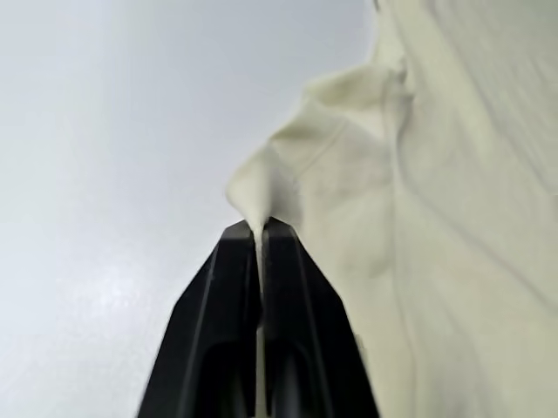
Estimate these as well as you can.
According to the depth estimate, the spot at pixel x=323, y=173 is 142 mm from the camera.
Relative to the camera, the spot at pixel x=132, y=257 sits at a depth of 121 mm.
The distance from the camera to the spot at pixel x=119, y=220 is 125 mm.
